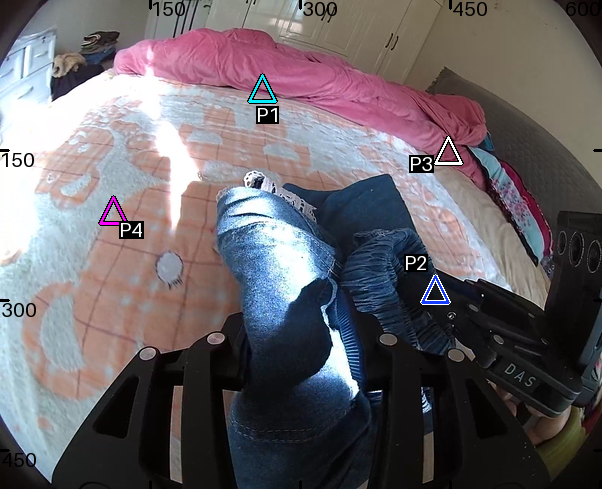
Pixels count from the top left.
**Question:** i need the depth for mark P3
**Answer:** Mark P3 has a depth from the camera of 81.1 cm.

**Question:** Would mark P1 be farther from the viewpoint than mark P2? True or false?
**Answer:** true

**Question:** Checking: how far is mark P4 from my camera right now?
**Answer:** From the lens, mark P4 is about 18.4 cm away.

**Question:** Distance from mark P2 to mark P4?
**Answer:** The vector from mark P4 to mark P2 has a length of 29.1 cm.

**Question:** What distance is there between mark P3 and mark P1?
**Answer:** The distance from mark P3 to mark P1 is 79.6 cm.

